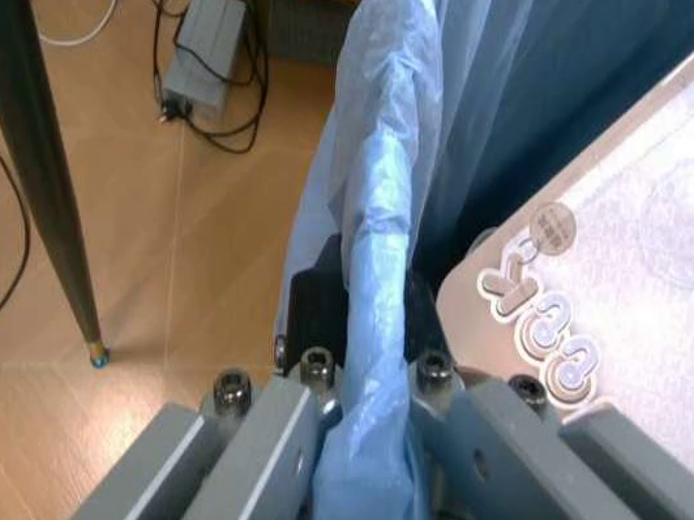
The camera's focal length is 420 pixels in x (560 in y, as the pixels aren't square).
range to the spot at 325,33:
1.00 meters
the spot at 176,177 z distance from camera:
0.86 meters
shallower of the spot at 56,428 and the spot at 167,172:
The spot at 56,428
